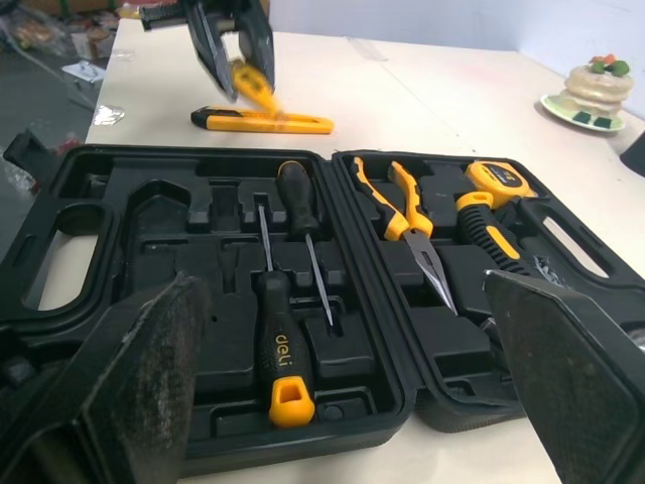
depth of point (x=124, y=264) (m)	0.223
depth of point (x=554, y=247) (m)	0.275
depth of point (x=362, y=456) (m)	0.176
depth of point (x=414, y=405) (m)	0.186
